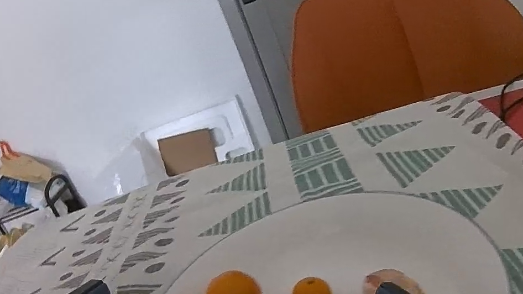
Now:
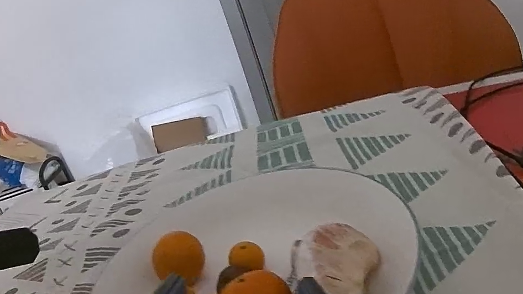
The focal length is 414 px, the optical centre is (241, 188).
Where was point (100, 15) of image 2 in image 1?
[100, 29]
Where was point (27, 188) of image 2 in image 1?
[33, 208]
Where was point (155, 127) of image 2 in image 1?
[161, 141]
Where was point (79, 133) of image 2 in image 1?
[84, 150]
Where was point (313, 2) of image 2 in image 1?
[329, 8]
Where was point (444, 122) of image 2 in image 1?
[489, 132]
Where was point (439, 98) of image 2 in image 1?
[477, 105]
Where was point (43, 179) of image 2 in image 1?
[49, 199]
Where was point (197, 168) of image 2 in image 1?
[228, 190]
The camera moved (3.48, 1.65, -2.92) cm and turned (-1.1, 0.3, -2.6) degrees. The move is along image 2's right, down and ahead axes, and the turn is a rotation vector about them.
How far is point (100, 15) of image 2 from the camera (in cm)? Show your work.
In image 1: (100, 29)
Lens distortion: too large to triangulate
Depth by eye ≈ 162.7 cm
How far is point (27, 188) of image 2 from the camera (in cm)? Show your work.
In image 1: (33, 208)
Lens distortion: too large to triangulate
Depth by eye ≈ 178.1 cm
